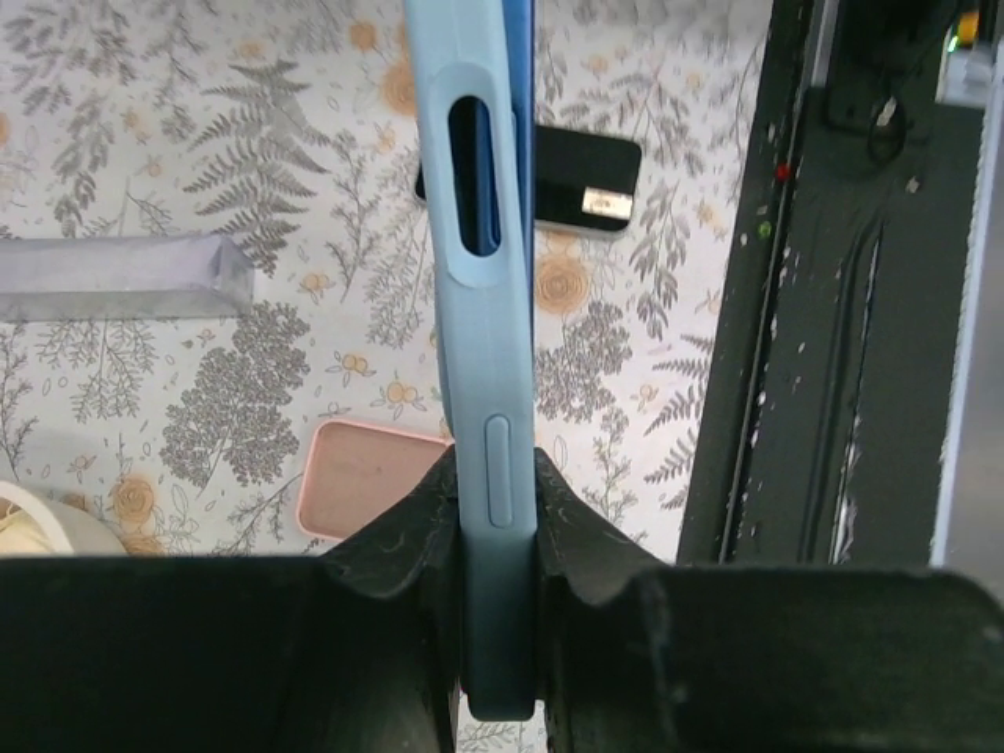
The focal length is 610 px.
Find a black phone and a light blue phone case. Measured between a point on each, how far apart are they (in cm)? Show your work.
Black phone: at (587, 171), depth ~ 40.6 cm
Light blue phone case: at (455, 35), depth ~ 7.3 cm
Gap in the image plane ~ 11.6 cm
Depth gap = 40.6 - 7.3 = 33.3 cm
Total distance = sqrt(gap in the image plane**2 + depth gap**2) = sqrt(11.6**2 + 33.3**2) = 35.3 cm
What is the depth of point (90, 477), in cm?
39.4
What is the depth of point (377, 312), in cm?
40.5
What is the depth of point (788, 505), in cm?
38.4
